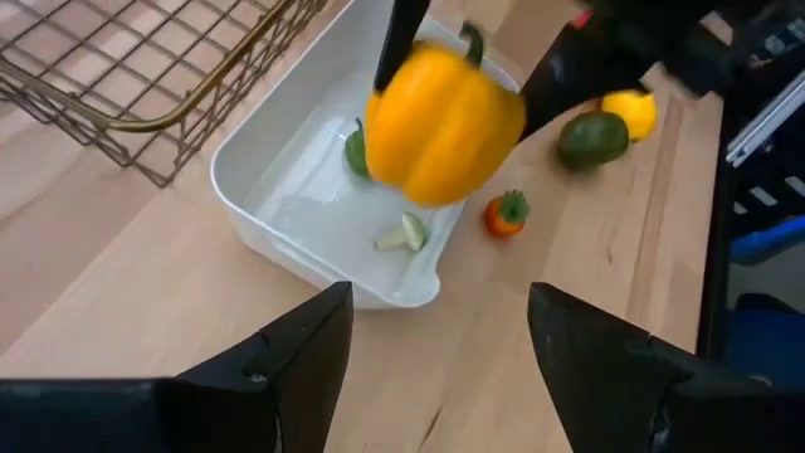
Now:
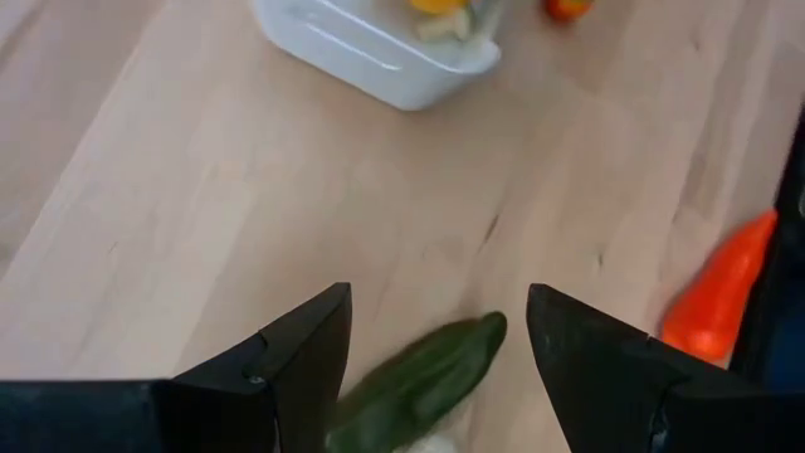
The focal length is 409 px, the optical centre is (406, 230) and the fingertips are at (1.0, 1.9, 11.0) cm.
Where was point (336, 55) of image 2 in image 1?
[301, 268]
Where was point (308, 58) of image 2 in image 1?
[276, 261]
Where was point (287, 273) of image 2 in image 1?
out of view
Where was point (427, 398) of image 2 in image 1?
out of view
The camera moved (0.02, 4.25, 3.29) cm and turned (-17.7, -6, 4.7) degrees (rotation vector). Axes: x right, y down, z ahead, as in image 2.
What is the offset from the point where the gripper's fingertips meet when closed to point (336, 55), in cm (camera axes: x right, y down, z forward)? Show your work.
Match in image 1: (301, 268)
Lens distortion: small
Without the rotation = (301, 268) rotated by (17.7, 6, -4.7) degrees = (343, 148)
Parallax in y = 148 - 55 = 93 px
Pixels from centre = 148 - 230 = -82 px
Depth = (focal length * move down - pixels from centre * move ahead) / parallax = (409 * 4.25 - (-82) * 3.29) / 93 = (1738.25 - (-269.78)) / 93 = 2008.03 / 93 = 21.6 cm
Right of the camera = (x - centre x) * depth / focal length = (336 - 406) * 21.6 / 409 = -3.7 cm
Down from the camera = (y - centre y) * depth / focal length = (55 - 230) * 21.6 / 409 = -9.2 cm
From the fingertips = (right, down, depth) - fingertips = (-3.7, -9.2, 21.6) - (1.0, 1.9, 11.0) = (-4.7, -11.1, 10.6) cm
Between the fingers? no
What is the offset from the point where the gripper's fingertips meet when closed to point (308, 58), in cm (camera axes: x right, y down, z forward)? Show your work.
Match in image 1: (276, 261)
Lens distortion: small
Without the rotation = (276, 261) rotated by (17.7, 6, -4.7) degrees = (318, 143)
Parallax in y = 143 - 58 = 85 px
Pixels from centre = 143 - 230 = -87 px
Depth = (focal length * move down - pixels from centre * move ahead) / parallax = (409 * 4.25 - (-87) * 3.29) / 85 = (1738.25 - (-286.23)) / 85 = 2024.48 / 85 = 23.8 cm
Right of the camera = (x - centre x) * depth / focal length = (308 - 406) * 23.8 / 409 = -5.7 cm
Down from the camera = (y - centre y) * depth / focal length = (58 - 230) * 23.8 / 409 = -10.0 cm
From the fingertips = (right, down, depth) - fingertips = (-5.7, -10.0, 23.8) - (1.0, 1.9, 11.0) = (-6.7, -11.9, 12.8) cm
Between the fingers? no
